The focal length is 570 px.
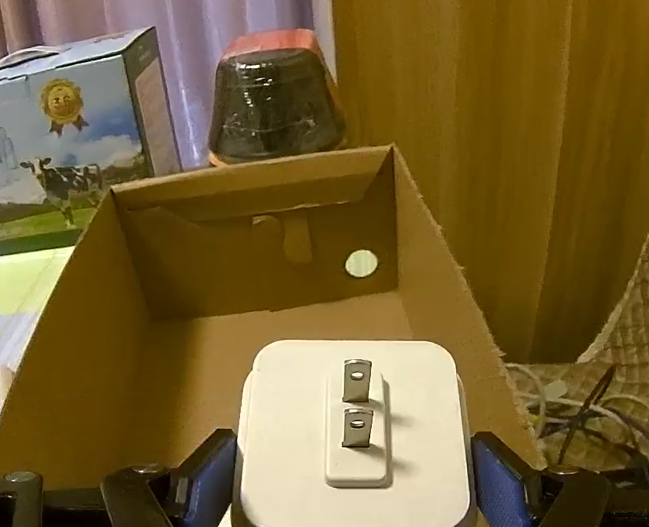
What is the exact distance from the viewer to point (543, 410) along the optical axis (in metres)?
0.73

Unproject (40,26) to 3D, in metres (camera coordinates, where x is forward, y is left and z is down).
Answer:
(1.308, 0.749, -0.633)

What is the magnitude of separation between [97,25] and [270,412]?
1511 millimetres

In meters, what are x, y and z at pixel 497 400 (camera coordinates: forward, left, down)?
(0.214, -0.067, 0.053)

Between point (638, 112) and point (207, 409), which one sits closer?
point (207, 409)

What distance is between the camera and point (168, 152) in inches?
24.30

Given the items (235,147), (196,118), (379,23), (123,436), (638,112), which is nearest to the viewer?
(123,436)

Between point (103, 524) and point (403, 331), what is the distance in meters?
0.36

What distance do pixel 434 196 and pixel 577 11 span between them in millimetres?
317

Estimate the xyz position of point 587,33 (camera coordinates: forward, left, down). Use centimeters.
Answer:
(65.0, -33.2, -30.2)

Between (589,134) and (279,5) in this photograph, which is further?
(279,5)

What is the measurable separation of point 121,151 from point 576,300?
726 mm

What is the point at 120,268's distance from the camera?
1.312ft

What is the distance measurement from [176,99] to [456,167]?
0.93 metres

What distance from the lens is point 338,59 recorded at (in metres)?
0.67

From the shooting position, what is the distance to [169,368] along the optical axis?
420 mm

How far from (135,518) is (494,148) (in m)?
0.73

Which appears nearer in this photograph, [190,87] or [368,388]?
[368,388]

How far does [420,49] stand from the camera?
0.66 meters

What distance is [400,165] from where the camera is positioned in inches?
15.02

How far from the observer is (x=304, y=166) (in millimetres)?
401

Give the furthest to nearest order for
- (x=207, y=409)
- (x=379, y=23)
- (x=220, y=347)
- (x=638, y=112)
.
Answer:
(x=638, y=112) → (x=379, y=23) → (x=220, y=347) → (x=207, y=409)

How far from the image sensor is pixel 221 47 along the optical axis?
137.5 centimetres
